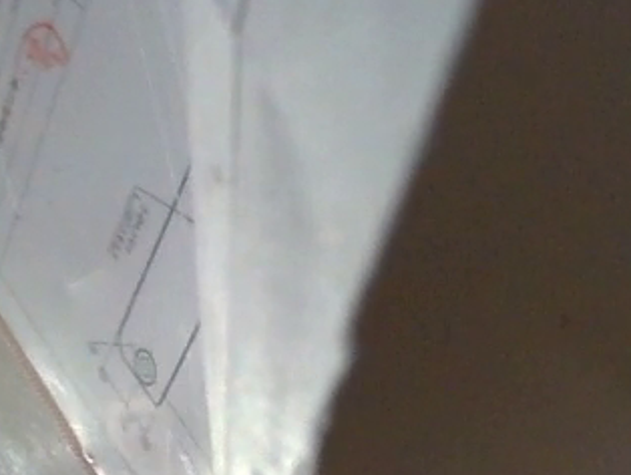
- What distance separates the spot at pixel [627, 236] from the camera? Round it.
- Around 11 centimeters.
- How much is the distance from the paper @ [101, 63] to the spot at pixel [603, 111]? Round it.
- Around 11 centimeters.
- What is the direct line distance between the spot at pixel [314, 280] and the spot at pixel [318, 166]? Round it.
- Around 2 centimeters.
- 20 centimeters: is the spot at pixel [603, 111] farther than that from the camera?
- No.
- How far does the spot at pixel [386, 393] sit from the spot at pixel [467, 266]? Round it.
- Around 3 centimeters.
